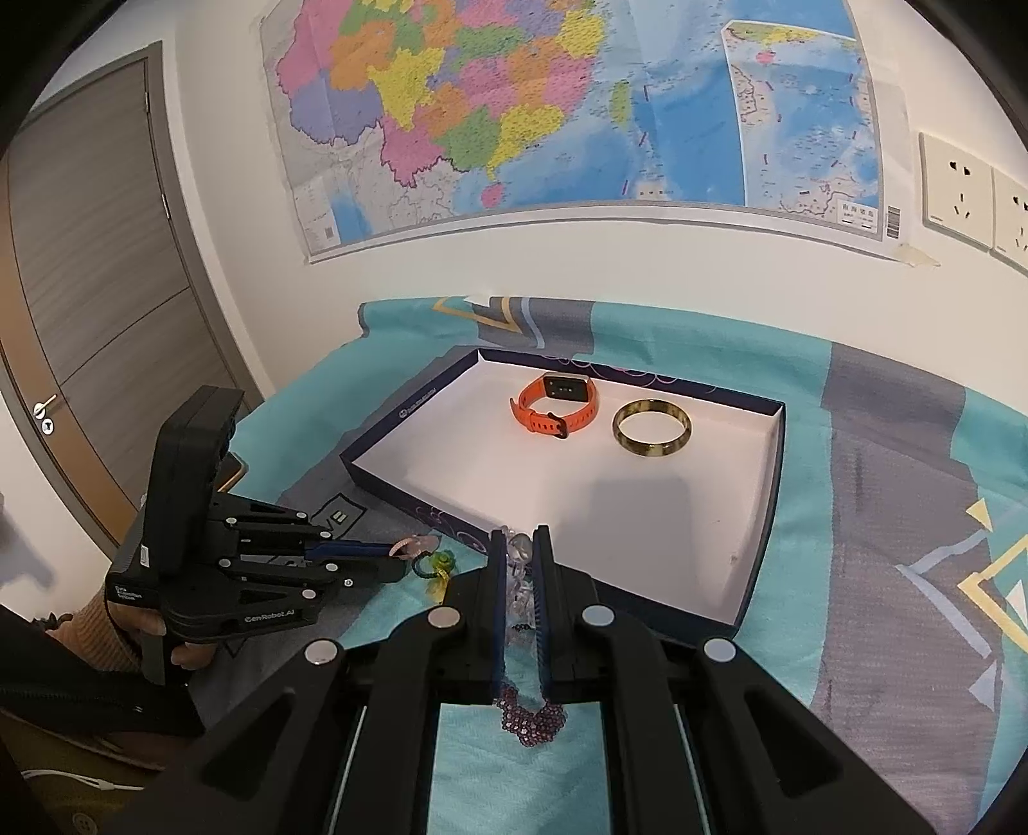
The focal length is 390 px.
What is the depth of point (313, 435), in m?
0.396
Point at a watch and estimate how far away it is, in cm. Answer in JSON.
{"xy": [558, 386], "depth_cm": 34.2}
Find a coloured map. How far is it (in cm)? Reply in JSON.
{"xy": [723, 134], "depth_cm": 22.6}
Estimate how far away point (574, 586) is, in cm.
9.3
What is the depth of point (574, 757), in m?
0.136
